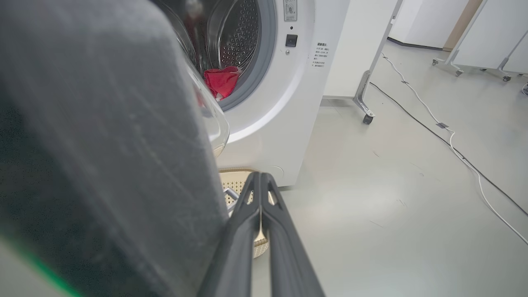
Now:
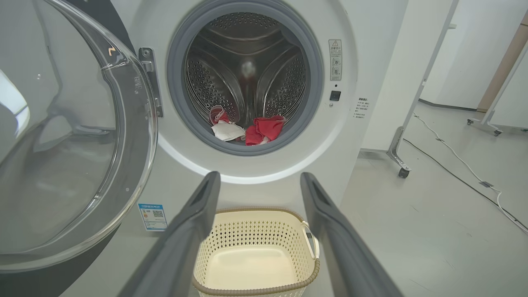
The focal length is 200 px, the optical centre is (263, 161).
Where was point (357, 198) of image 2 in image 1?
[322, 147]
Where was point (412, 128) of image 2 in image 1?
[379, 71]
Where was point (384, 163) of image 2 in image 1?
[350, 110]
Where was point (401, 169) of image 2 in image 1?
[366, 115]
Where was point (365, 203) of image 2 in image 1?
[330, 152]
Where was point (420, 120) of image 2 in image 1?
[388, 62]
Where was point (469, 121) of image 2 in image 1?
[434, 61]
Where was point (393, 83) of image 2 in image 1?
[362, 21]
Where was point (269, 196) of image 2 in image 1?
[231, 157]
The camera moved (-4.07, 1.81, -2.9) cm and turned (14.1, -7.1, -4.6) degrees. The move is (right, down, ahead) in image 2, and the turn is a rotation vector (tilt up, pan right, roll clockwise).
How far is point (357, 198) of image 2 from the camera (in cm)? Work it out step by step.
In image 1: (322, 147)
Lens distortion: small
With the camera's turn undone = (322, 147) rotated by (-14.1, 7.1, 4.6) degrees = (350, 203)
Parallax in x = 350 - 357 = -7 px, too small to triangulate
Depth by eye ≈ 86.0 cm
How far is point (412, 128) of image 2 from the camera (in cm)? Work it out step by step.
In image 1: (379, 71)
Lens distortion: small
With the camera's turn undone = (379, 71) rotated by (-14.1, 7.1, 4.6) degrees = (410, 131)
Parallax in y = 131 - 128 = 3 px, too small to triangulate
Depth by eye ≈ 177.8 cm
